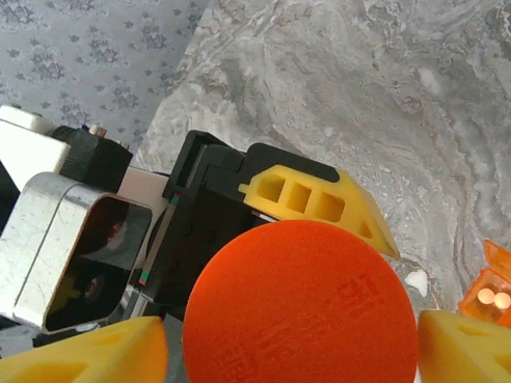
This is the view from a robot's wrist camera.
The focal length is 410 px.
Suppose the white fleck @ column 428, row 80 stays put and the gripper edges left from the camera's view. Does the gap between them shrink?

no

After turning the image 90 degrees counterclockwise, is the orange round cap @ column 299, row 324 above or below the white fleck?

below

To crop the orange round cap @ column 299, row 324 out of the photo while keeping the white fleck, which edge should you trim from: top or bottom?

bottom

